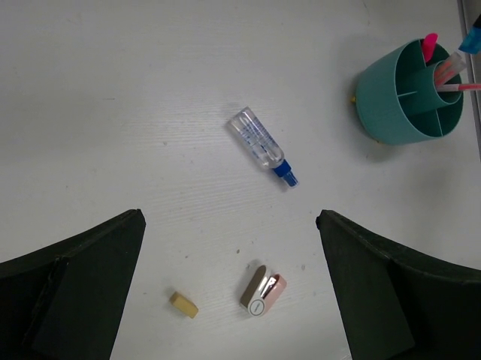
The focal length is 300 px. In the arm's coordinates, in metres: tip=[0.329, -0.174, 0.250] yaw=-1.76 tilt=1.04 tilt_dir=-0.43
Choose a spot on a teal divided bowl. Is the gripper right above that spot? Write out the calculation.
Teal divided bowl: pixel (386, 103)
Spot straight below the gripper: (168, 215)
Offset right in the image: about 0.294 m
Offset up in the image: about 0.158 m
Image right, in the arm's axes = (cos(yaw), sin(yaw)) = (cos(-1.76), sin(-1.76)) = (-0.188, -0.982)
Image up, in the arm's axes = (-sin(yaw), cos(yaw)) = (0.982, -0.188)
Move = offset right * image right + offset up * image up = 0.294 * (-0.188, -0.982) + 0.158 * (0.982, -0.188) = (0.100, -0.318) m
Target = tip + move = (0.329, -0.174) + (0.100, -0.318) = (0.429, -0.492) m
Length of the move = sqrt(0.100^2 + (-0.318)^2) = 0.333 m
Lined up (within 0.02 m)? 0.333 >= 0.02, so no
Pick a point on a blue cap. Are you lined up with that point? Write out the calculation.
Blue cap: pixel (282, 172)
Spot straight below the gripper: (168, 215)
Offset right in the image: about 0.152 m
Offset up in the image: about 0.059 m
Image right, in the arm's axes = (cos(yaw), sin(yaw)) = (cos(-1.76), sin(-1.76)) = (-0.188, -0.982)
Image up, in the arm's axes = (-sin(yaw), cos(yaw)) = (0.982, -0.188)
Move = offset right * image right + offset up * image up = 0.152 * (-0.188, -0.982) + 0.059 * (0.982, -0.188) = (0.029, -0.160) m
Target = tip + move = (0.329, -0.174) + (0.029, -0.160) = (0.358, -0.334) m
Length of the move = sqrt(0.029^2 + (-0.160)^2) = 0.163 m
Lined up (within 0.02 m)? 0.163 >= 0.02, so no
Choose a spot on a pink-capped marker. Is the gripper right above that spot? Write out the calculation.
Pink-capped marker: pixel (428, 45)
Spot straight below the gripper: (168, 215)
Offset right in the image: about 0.351 m
Offset up in the image: about 0.243 m
Image right, in the arm's axes = (cos(yaw), sin(yaw)) = (cos(-1.76), sin(-1.76)) = (-0.188, -0.982)
Image up, in the arm's axes = (-sin(yaw), cos(yaw)) = (0.982, -0.188)
Move = offset right * image right + offset up * image up = 0.351 * (-0.188, -0.982) + 0.243 * (0.982, -0.188) = (0.173, -0.390) m
Target = tip + move = (0.329, -0.174) + (0.173, -0.390) = (0.502, -0.564) m
Length of the move = sqrt(0.173^2 + (-0.390)^2) = 0.427 m
Lined up (within 0.02 m)? 0.427 >= 0.02, so no
